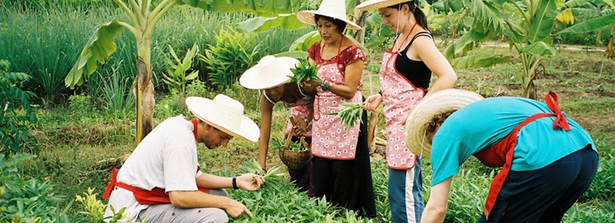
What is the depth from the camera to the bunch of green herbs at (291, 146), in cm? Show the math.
Edges: (270, 142), (309, 144)
True size across the view ≈ 28.2 cm
Size in pixels = √((309 − 270)² + (144 − 142)²) = 39 px
Focal length ≈ 680 px
Depth = focal length × true size ÷ size in pixels = 680 × 28.2 ÷ 39 = 491.7 cm
